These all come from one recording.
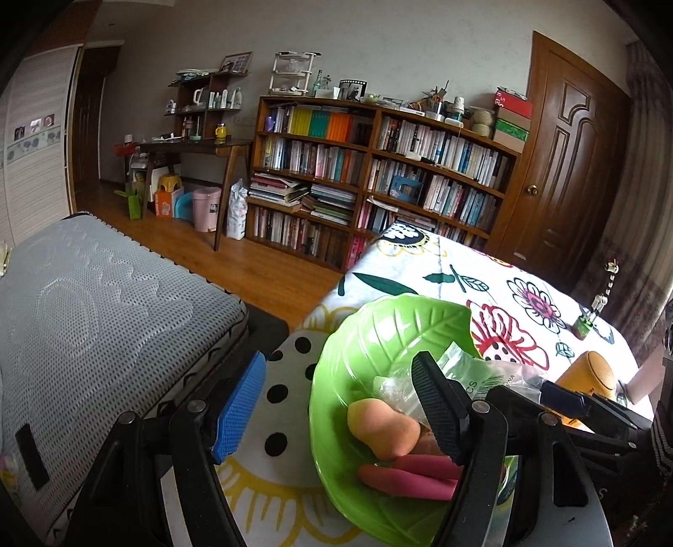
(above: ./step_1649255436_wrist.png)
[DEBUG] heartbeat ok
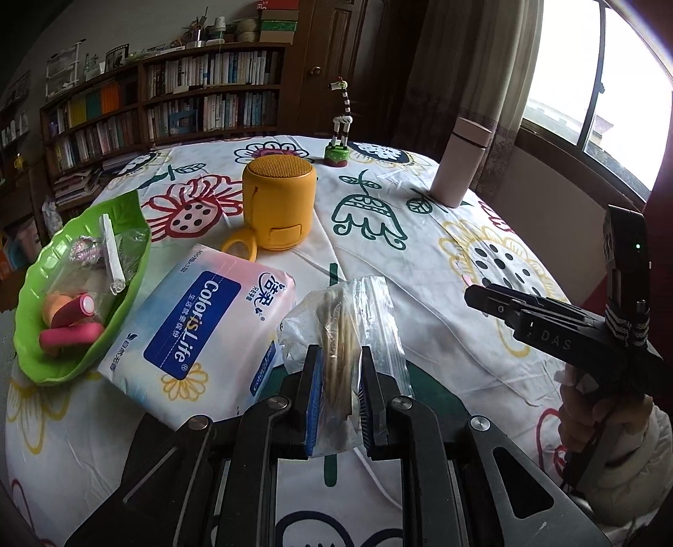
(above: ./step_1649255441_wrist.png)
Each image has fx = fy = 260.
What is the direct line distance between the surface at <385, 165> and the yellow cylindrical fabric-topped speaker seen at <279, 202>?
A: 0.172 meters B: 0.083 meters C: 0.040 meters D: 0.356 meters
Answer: D: 0.356 meters
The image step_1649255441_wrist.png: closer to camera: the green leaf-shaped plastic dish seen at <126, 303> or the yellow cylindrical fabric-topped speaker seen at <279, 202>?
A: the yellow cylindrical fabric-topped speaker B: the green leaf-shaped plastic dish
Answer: B: the green leaf-shaped plastic dish
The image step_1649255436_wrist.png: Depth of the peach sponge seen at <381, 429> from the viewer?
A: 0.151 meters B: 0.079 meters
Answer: A: 0.151 meters
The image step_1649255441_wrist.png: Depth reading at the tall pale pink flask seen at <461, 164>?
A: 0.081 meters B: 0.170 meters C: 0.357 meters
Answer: C: 0.357 meters
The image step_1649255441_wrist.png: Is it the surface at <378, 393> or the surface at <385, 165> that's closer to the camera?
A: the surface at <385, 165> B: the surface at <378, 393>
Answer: B: the surface at <378, 393>
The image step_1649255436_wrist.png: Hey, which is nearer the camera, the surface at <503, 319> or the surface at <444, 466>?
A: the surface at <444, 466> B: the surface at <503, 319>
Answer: A: the surface at <444, 466>
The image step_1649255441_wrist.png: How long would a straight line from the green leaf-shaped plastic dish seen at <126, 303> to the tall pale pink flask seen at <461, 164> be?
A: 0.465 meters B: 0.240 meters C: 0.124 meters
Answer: A: 0.465 meters
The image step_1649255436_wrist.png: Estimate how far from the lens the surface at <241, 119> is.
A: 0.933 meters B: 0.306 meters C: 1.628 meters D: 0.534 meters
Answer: C: 1.628 meters
